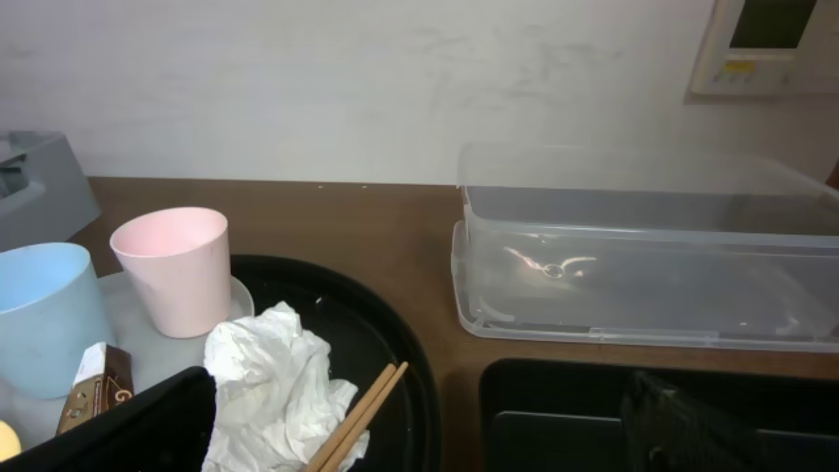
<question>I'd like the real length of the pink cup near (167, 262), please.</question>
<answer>0.100 m</answer>
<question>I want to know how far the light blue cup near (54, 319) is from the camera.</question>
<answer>0.252 m</answer>
